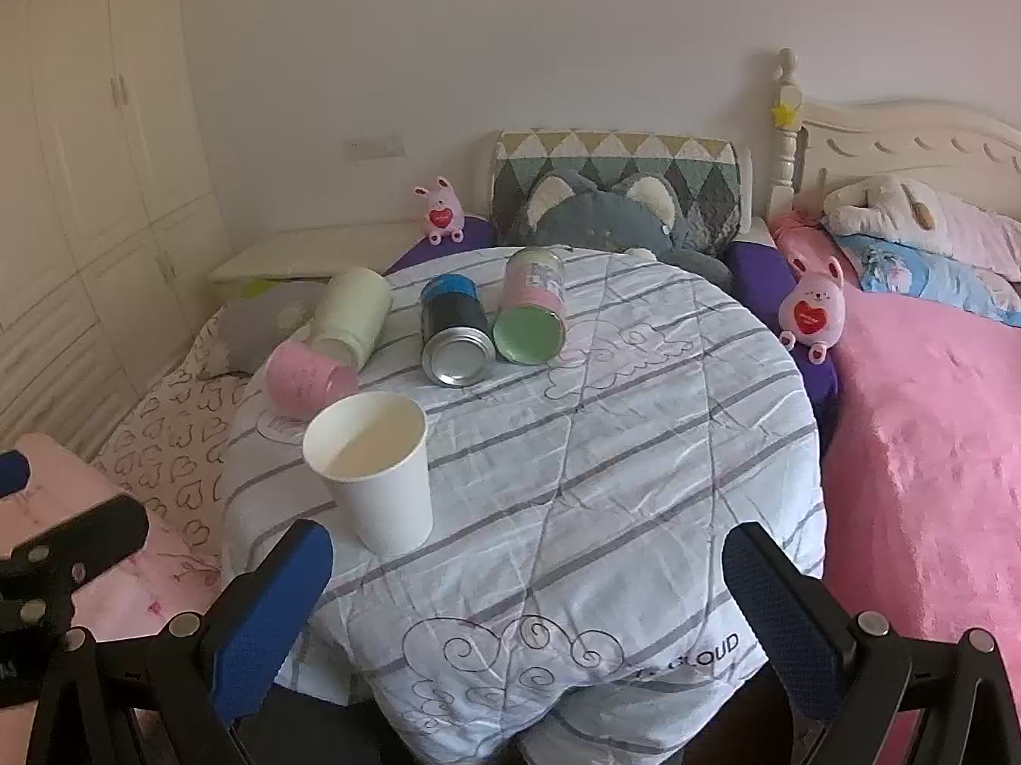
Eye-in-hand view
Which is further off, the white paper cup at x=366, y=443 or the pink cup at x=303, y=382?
The pink cup
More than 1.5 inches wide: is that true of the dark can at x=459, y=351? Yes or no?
Yes
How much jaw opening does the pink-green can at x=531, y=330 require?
2.3 inches
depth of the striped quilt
9.6 inches
